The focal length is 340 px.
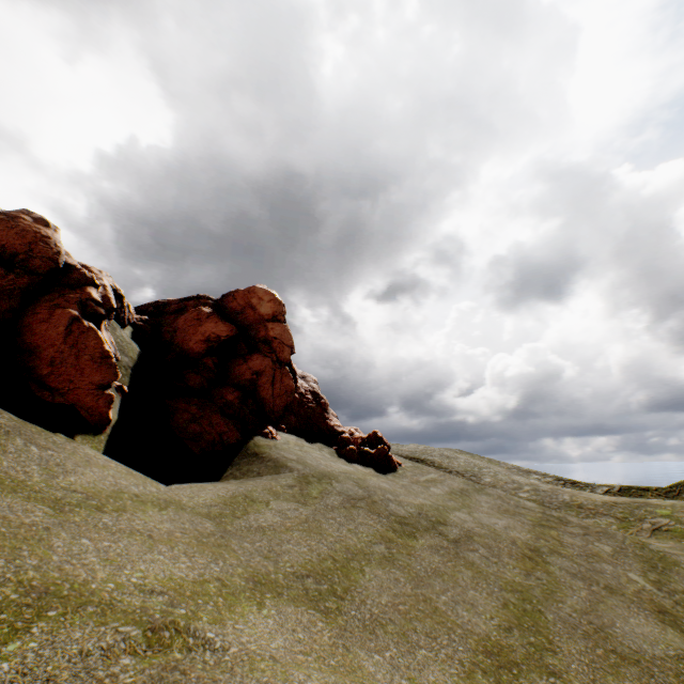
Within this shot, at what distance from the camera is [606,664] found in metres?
6.88

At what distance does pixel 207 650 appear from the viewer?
3812mm

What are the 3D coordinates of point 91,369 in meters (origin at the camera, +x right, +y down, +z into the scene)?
(-7.07, 0.77, 9.65)

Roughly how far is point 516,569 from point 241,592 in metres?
8.25

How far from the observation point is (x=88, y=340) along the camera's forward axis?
384 inches

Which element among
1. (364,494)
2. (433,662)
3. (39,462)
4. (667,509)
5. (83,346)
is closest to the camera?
(433,662)

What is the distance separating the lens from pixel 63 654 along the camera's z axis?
3086 mm

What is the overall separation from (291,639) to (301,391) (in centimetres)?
1568

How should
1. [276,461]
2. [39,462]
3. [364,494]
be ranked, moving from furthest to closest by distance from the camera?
[276,461] > [364,494] > [39,462]

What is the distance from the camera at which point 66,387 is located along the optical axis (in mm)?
9141

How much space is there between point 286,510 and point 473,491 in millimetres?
10108

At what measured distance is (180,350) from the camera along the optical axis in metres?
16.9

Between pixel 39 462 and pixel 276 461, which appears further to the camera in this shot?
pixel 276 461

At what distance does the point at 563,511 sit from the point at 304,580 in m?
29.3

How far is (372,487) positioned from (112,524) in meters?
8.63

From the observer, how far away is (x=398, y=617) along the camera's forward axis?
6.41 metres

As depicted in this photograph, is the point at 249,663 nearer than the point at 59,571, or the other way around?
the point at 249,663

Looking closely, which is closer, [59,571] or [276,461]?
[59,571]

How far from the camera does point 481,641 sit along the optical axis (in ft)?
21.3

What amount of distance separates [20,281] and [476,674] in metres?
13.5

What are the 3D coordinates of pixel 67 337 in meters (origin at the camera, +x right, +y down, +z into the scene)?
(-7.56, -0.13, 9.44)

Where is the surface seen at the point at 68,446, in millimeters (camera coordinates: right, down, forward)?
(-6369, 2430, 7977)

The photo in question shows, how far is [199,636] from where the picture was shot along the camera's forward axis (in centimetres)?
388
